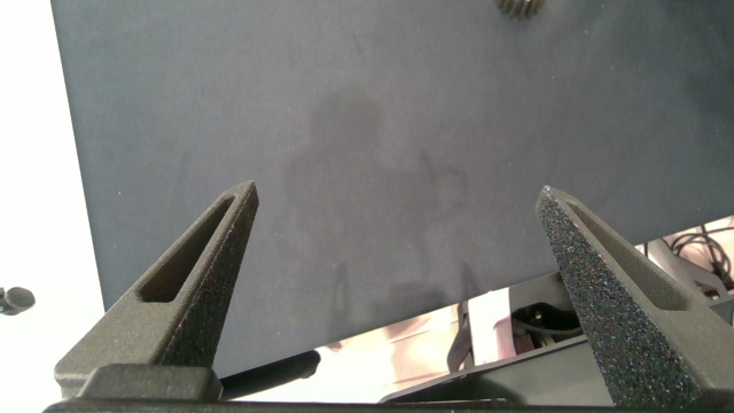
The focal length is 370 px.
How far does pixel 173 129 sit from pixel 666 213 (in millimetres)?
456

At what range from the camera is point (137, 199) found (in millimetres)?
355

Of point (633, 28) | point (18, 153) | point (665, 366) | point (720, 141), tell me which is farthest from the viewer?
point (18, 153)

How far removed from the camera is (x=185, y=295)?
0.251 ft

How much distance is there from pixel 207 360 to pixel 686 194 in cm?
38.9

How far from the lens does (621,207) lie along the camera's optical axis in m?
0.32

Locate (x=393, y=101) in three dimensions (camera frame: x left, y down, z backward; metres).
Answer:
(-0.026, -0.099, -0.350)

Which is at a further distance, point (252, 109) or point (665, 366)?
point (252, 109)

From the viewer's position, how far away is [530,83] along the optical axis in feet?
1.12

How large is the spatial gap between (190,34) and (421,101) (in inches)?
9.71

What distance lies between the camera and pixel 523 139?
33.4 centimetres

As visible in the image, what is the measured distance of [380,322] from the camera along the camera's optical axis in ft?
1.05

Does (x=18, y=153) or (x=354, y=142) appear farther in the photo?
(x=18, y=153)

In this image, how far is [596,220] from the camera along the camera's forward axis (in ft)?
0.34

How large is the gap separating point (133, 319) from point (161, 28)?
41.2 cm

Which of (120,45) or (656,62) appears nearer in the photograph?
(656,62)

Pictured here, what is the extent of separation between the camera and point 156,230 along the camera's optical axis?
0.35 m

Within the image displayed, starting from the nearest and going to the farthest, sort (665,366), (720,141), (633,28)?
1. (665,366)
2. (720,141)
3. (633,28)

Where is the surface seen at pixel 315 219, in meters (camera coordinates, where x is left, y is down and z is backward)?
(0.046, 0.012, -0.339)

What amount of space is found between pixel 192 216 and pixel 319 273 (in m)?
0.13

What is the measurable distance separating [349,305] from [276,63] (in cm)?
24.3

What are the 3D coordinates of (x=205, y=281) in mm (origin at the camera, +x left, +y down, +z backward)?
(36, 17, -82)

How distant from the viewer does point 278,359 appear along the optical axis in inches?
12.66
